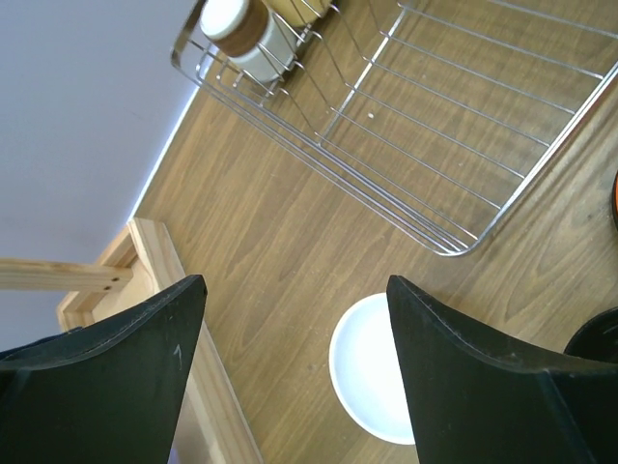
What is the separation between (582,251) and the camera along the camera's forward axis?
29.4 cm

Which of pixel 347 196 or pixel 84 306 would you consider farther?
pixel 84 306

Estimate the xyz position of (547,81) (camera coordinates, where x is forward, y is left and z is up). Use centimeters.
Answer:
(32.3, -20.4, 13.4)

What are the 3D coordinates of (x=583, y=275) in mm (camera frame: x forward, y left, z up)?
(292, -212, -30)

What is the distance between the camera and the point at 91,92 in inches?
19.54

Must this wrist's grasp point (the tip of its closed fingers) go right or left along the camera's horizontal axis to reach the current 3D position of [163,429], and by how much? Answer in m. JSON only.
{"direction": "left", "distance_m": 0.037}

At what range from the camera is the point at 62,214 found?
55.6 centimetres

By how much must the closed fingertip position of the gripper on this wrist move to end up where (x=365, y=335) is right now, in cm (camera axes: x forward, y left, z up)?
(19.5, -5.6, -7.2)

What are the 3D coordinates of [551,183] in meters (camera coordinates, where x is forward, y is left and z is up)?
(0.312, -0.200, 0.044)

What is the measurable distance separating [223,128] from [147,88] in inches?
5.05

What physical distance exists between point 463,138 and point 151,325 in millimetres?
336

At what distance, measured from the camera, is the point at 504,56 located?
34.5 centimetres

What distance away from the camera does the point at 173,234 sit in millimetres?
561

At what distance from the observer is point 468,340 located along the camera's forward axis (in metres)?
0.083

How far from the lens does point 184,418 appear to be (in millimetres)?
491

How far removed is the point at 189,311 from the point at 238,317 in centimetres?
35.2

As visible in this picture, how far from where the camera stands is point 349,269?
0.400 meters

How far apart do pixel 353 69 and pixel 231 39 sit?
0.139 meters

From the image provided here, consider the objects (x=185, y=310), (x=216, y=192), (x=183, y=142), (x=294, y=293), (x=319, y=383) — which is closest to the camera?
(x=185, y=310)

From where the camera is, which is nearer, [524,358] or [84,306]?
[524,358]

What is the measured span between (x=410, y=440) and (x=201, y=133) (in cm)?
47.5

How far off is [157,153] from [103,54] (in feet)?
0.525

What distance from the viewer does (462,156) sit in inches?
13.92

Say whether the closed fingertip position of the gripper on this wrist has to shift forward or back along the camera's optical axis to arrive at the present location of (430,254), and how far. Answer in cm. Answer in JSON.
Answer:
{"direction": "forward", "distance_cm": 20.8}

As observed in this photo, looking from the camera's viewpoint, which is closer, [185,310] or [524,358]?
[524,358]

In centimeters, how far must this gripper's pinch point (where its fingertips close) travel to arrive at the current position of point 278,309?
30.1

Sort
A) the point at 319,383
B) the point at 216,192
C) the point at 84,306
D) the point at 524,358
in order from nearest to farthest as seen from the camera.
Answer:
the point at 524,358
the point at 319,383
the point at 216,192
the point at 84,306
